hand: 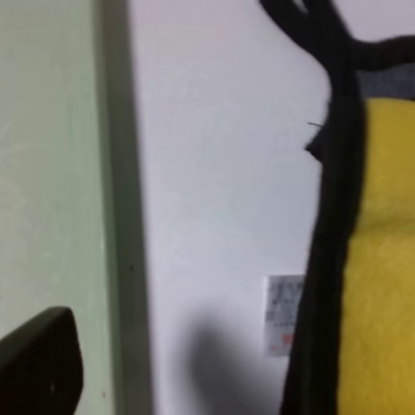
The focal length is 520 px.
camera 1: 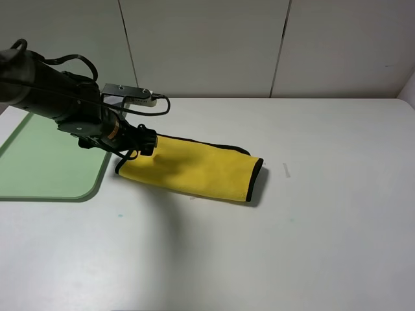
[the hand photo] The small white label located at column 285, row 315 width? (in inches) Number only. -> 0.4
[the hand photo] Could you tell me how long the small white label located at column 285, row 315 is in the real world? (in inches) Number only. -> 1.0
